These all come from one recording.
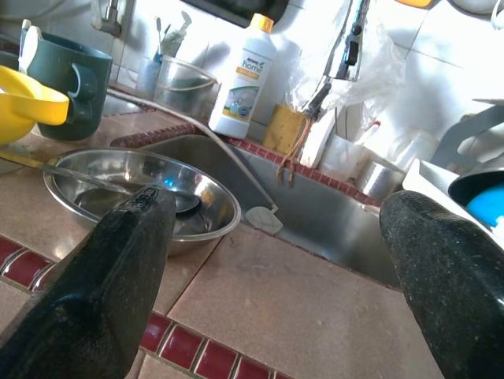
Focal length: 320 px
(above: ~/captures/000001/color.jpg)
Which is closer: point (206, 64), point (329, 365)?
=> It's point (329, 365).
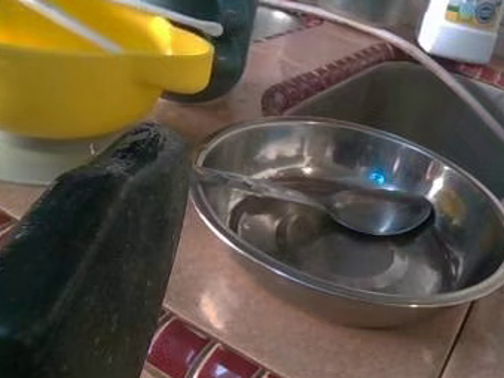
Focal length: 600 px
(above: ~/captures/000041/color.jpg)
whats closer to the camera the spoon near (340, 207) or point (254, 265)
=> Point (254, 265) is in front.
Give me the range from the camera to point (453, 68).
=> 607 mm from the camera.
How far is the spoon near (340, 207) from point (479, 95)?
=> Approximately 374 mm.
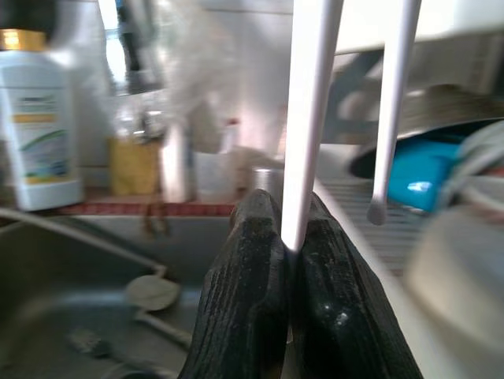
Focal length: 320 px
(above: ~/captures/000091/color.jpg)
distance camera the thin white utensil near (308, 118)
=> 58 mm, roughly.
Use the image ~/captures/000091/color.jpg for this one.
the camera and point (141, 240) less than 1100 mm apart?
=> Yes.
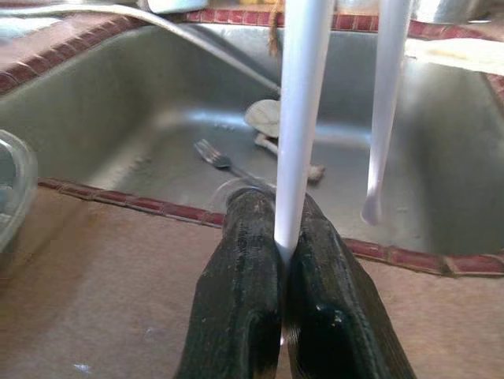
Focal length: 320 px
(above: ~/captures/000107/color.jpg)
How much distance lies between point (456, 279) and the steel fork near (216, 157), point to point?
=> Somewhere around 354 mm.
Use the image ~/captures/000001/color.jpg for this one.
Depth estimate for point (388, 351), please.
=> Estimated at 225 mm.
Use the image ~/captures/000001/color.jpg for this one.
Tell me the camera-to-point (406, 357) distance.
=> 226 mm.
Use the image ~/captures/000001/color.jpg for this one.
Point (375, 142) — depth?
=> Estimated at 668 mm.
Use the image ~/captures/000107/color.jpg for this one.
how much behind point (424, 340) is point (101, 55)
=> The gap is 273 mm.
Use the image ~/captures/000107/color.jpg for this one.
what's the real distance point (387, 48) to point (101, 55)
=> roughly 386 mm
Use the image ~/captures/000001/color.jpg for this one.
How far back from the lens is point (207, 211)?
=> The camera is 299 mm from point (207, 211).
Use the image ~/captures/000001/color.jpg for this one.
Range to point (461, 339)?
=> About 65 mm from the camera.
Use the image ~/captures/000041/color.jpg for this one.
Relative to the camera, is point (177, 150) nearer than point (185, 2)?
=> Yes.
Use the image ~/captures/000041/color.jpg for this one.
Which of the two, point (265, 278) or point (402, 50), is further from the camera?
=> Point (402, 50).
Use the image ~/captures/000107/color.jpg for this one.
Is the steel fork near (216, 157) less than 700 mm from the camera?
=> Yes.
